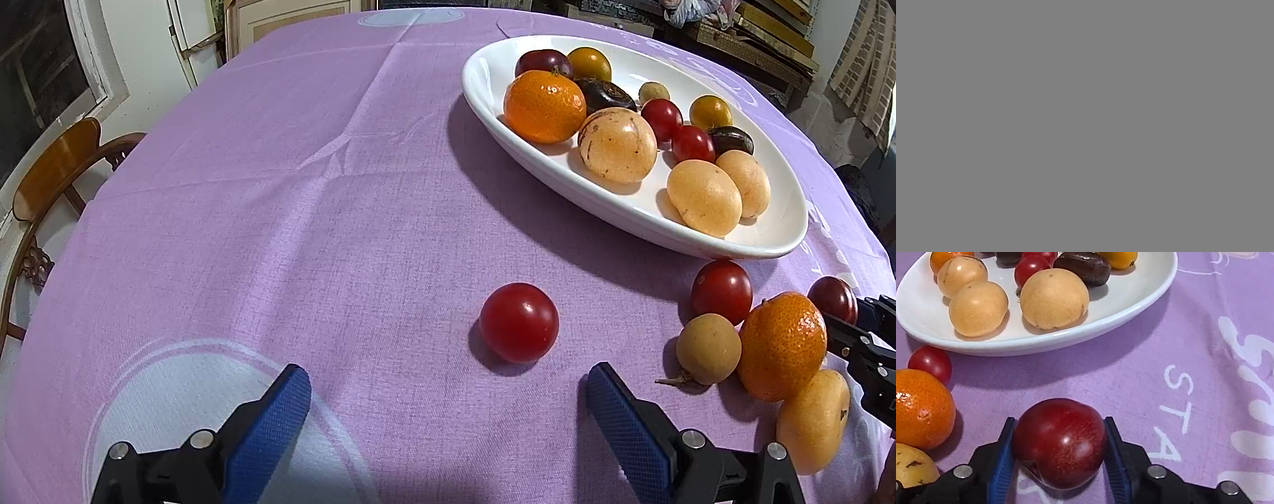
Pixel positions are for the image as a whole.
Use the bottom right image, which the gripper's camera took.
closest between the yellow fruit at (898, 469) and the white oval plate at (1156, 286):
the yellow fruit
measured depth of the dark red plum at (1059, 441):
9.2 centimetres
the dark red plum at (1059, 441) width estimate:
3.9 centimetres
